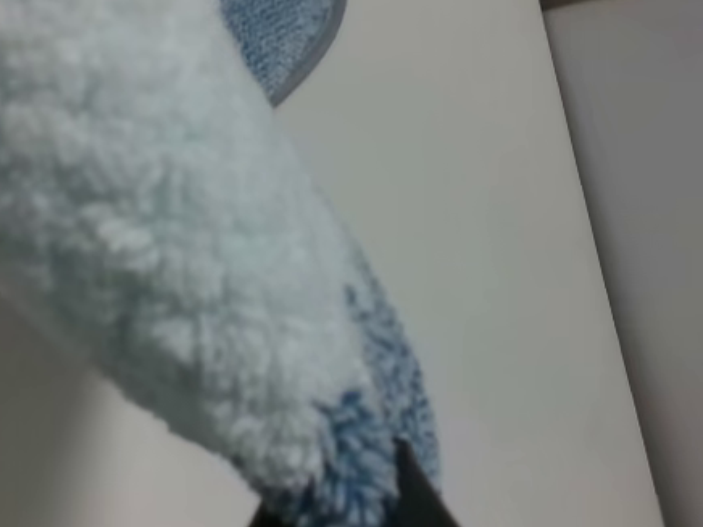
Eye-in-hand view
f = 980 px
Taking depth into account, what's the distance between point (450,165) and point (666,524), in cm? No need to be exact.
25 cm
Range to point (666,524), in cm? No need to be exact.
53 cm
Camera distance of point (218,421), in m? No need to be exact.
0.09 m
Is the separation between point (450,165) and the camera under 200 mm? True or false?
false
